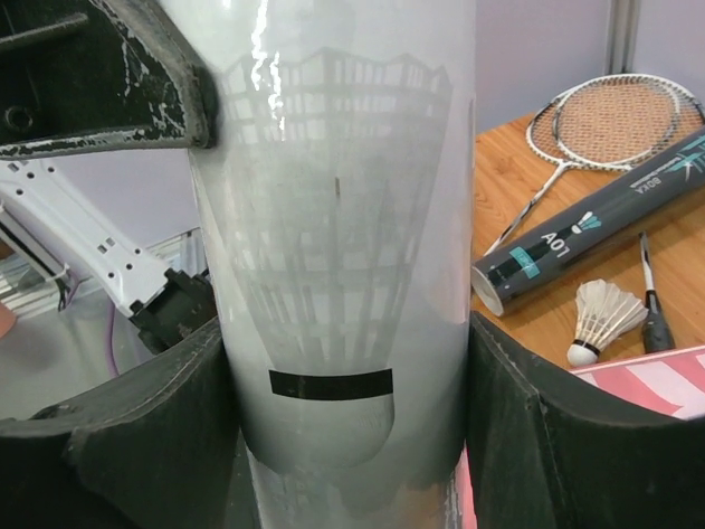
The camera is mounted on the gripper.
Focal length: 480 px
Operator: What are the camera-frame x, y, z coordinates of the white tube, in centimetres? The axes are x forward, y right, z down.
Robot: 8.3, -0.4, -1.5
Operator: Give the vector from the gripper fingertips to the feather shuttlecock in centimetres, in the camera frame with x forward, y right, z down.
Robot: 30.7, 25.5, 2.7
